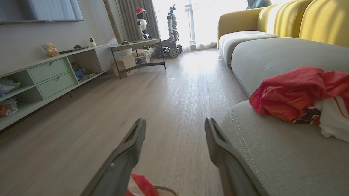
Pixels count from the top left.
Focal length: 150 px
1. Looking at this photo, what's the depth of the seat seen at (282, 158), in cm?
26.4 cm
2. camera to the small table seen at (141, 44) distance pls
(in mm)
2049 mm
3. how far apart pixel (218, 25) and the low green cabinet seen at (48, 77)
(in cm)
258.4 cm
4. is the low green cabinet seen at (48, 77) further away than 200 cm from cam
no
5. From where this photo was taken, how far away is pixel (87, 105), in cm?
159.5 cm
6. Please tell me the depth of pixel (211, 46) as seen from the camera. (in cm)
368.3 cm
